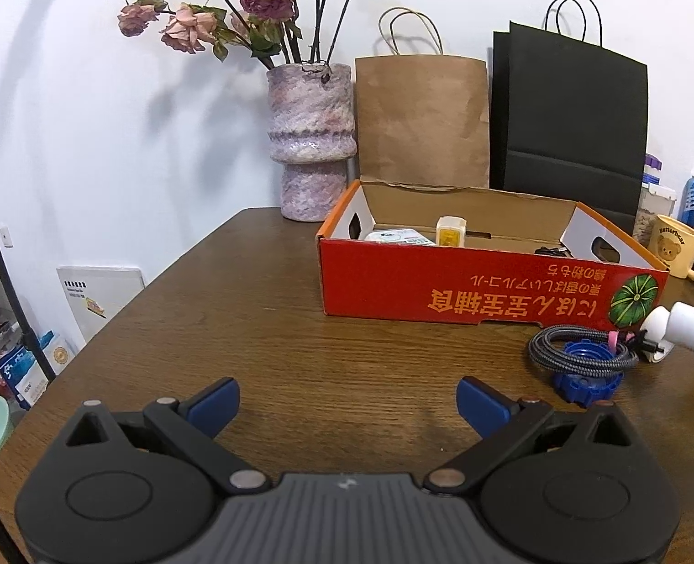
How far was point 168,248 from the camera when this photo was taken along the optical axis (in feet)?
2.343

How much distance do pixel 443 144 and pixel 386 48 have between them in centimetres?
19.8

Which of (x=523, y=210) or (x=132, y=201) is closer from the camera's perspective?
(x=523, y=210)

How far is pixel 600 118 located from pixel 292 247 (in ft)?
1.600

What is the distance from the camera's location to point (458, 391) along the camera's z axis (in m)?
0.133

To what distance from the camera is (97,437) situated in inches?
2.81

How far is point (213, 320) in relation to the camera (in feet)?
0.933

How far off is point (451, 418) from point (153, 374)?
0.700ft

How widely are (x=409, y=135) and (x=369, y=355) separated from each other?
365 millimetres

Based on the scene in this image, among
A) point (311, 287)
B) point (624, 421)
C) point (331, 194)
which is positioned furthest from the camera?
point (331, 194)

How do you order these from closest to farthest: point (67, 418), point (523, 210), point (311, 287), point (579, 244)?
point (67, 418), point (311, 287), point (579, 244), point (523, 210)

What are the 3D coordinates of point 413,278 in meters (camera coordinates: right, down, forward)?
(0.051, -0.003, 0.255)

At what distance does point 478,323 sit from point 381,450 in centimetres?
14.5

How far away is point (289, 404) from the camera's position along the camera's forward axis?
7.93 inches

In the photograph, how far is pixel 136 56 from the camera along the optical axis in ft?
1.652

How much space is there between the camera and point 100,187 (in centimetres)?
66.2

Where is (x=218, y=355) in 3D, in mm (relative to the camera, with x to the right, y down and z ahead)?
(-99, 55, 244)

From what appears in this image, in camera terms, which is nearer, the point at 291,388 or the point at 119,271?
the point at 291,388

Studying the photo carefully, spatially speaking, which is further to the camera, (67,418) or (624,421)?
(67,418)

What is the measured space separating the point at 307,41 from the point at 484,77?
294 millimetres

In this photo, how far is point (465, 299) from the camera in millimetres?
257

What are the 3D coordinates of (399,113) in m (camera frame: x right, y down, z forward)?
(0.078, -0.255, 0.465)

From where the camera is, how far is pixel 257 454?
16.7 centimetres
